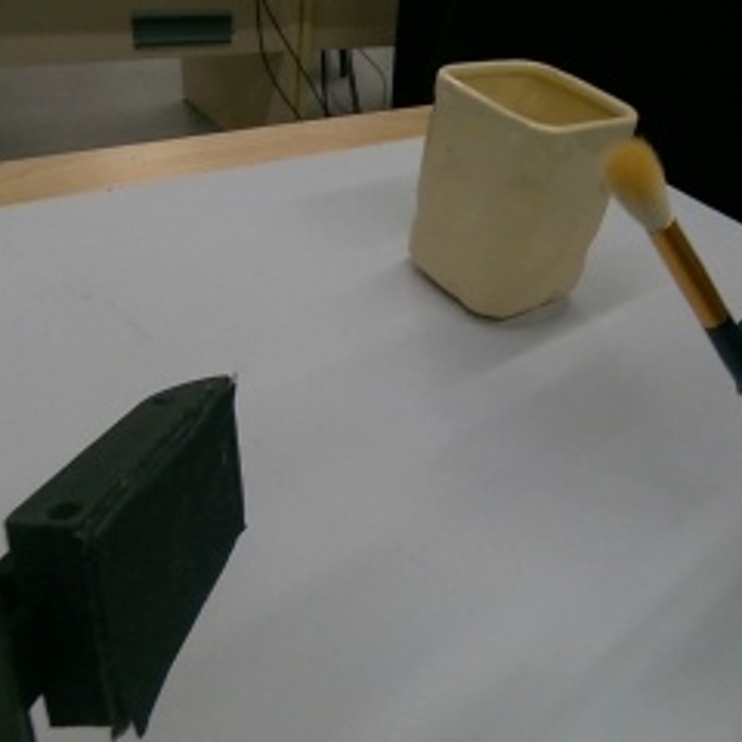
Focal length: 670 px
If the photo were mistakenly rotated 180 degrees and then flipped top-to-bottom, which side of centre would the cup be on, right or left?
left
To push the cup off the nearer of the photo's left and right edges, which side of it do I poke, right or left?
left
